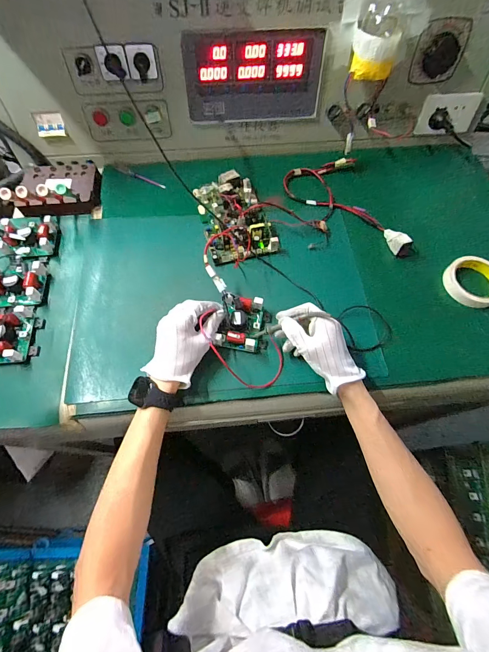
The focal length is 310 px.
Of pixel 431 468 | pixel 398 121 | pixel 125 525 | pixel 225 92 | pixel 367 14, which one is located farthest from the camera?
pixel 431 468

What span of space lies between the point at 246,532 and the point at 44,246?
0.674m

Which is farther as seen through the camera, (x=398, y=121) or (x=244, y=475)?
(x=244, y=475)

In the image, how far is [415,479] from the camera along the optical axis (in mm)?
400

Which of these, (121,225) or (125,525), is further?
(121,225)

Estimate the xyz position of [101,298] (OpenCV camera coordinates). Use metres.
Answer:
(-0.246, -0.047, 0.535)

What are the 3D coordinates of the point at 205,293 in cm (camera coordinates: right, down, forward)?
(-6.8, -5.6, 53.7)

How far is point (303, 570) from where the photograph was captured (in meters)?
0.490

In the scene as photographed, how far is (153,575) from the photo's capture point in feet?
2.902

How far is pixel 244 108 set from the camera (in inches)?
24.76

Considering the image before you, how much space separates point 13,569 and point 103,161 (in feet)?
3.086

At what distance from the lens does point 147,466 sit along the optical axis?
16.14 inches

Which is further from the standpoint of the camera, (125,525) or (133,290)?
(133,290)

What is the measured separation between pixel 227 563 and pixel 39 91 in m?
0.902

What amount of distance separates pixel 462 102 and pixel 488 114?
0.553m

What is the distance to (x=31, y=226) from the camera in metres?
0.572

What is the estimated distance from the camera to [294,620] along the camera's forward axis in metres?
0.429

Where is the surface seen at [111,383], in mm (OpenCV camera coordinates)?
(-203, 87, 476)

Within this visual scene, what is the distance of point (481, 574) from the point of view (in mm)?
321

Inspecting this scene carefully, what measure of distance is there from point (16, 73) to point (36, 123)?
0.251ft

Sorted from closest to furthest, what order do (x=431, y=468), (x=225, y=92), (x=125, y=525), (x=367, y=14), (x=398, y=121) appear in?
1. (x=125, y=525)
2. (x=367, y=14)
3. (x=225, y=92)
4. (x=398, y=121)
5. (x=431, y=468)

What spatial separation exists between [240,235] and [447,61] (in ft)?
1.735

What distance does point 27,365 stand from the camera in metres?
0.493
